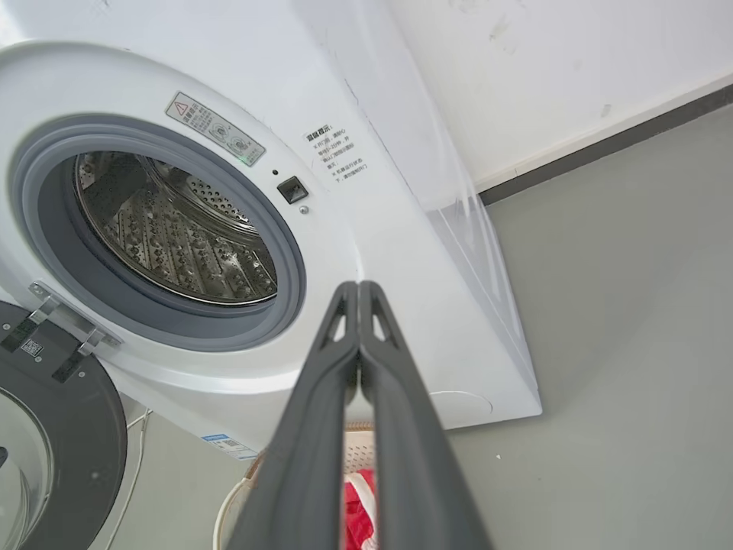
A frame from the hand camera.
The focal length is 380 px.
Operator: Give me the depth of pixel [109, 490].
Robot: Estimated at 53.4cm.
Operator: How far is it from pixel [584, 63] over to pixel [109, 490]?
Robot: My estimate is 112.9cm.
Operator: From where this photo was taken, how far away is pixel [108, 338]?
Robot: Approximately 54.1cm.
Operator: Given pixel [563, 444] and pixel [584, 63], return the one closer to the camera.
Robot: Pixel [563, 444] sits closer.
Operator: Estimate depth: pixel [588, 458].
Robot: Around 49.8cm.
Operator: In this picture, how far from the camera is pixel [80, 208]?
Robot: Approximately 48.5cm.
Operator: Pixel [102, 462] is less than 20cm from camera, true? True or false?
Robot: False.
